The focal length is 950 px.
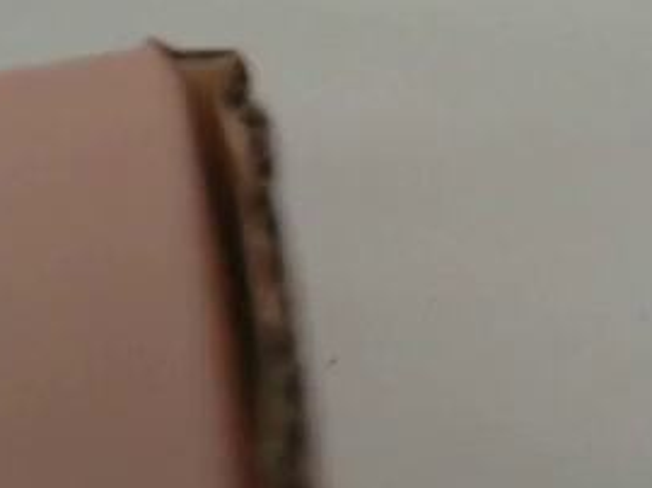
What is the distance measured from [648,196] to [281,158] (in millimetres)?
93

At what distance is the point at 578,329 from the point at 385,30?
0.102 m

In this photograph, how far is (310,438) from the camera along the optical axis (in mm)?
195

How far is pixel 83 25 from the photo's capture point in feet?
0.843

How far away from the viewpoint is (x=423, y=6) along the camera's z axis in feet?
0.885

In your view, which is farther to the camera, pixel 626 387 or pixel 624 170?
pixel 624 170

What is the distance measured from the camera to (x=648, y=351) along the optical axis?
0.211m

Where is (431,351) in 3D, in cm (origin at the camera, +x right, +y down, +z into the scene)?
(2.3, 2.4, 20.8)

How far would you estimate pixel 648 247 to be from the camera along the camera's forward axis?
0.746 feet

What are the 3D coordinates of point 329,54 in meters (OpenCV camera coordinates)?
(0.001, -0.051, 0.256)

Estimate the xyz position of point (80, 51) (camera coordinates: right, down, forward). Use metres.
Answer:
(-0.064, -0.050, 0.251)

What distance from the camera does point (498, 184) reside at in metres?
0.235

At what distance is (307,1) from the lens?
0.268 metres

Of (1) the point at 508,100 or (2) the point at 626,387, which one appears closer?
(2) the point at 626,387

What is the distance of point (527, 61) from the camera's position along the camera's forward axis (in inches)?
10.23

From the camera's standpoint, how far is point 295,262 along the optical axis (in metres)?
0.219

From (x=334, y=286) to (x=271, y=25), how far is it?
0.085m

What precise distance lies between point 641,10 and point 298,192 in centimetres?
12.2

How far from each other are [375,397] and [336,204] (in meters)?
0.051

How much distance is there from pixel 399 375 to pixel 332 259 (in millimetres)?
33
